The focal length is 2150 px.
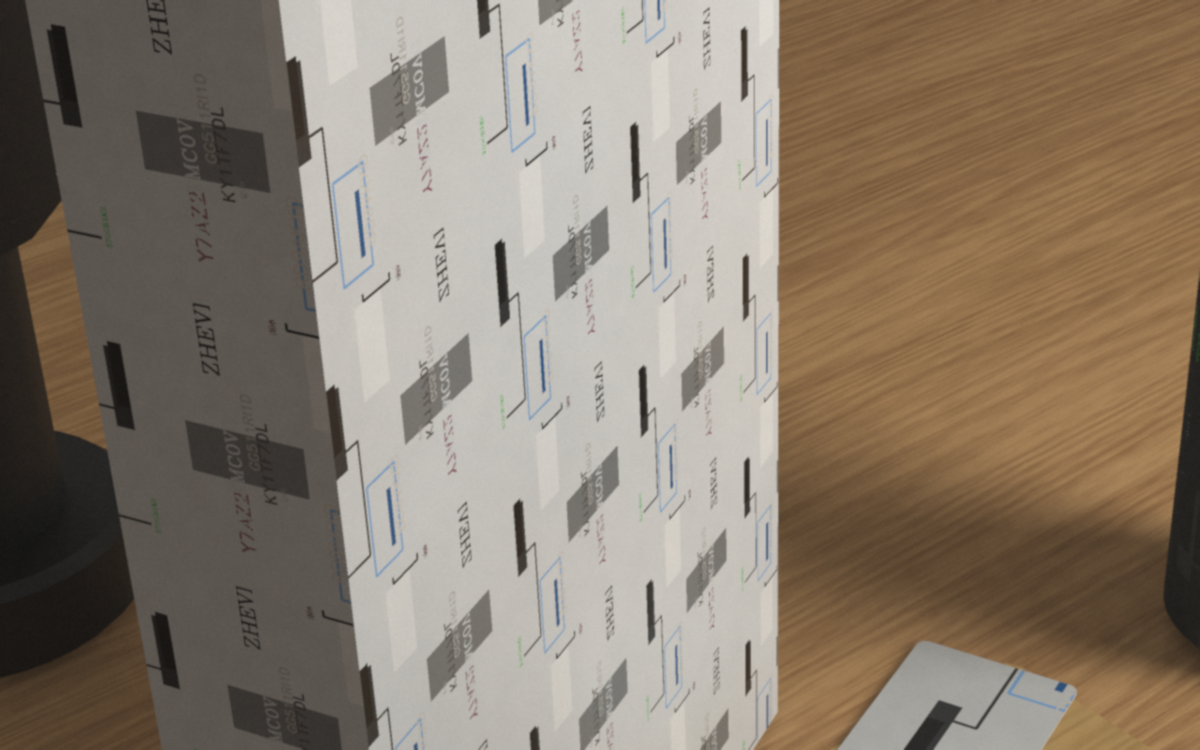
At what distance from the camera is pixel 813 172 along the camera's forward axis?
101.9cm

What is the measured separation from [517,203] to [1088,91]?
2.314 ft

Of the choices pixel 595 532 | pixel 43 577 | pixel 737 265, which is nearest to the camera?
pixel 595 532

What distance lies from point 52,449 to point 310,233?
1.226ft

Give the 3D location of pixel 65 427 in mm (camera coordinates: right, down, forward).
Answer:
(-209, 20, 844)

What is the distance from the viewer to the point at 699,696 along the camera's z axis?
0.60 meters

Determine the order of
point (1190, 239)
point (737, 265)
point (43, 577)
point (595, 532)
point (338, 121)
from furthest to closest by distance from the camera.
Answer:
point (1190, 239) > point (43, 577) > point (737, 265) > point (595, 532) > point (338, 121)

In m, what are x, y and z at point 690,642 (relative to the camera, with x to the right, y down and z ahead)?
(0.025, 0.073, 0.589)

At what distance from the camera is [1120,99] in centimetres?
107.9

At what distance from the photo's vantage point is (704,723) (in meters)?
0.61

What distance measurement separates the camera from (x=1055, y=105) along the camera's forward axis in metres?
1.08

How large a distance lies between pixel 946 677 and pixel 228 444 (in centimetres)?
34.0

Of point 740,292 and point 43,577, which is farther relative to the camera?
point 43,577

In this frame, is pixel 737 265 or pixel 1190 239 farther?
pixel 1190 239

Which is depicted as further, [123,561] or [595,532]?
[123,561]

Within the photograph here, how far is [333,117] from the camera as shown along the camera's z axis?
37.4cm

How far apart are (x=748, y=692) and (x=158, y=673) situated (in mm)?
238

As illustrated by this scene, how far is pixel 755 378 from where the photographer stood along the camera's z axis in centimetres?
59.5

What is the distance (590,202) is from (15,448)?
0.976 feet

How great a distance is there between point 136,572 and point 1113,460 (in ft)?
1.49

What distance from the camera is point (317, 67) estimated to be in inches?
14.43

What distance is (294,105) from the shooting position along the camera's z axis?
1.190 ft

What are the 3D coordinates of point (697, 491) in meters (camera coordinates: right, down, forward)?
(0.026, 0.031, 0.571)
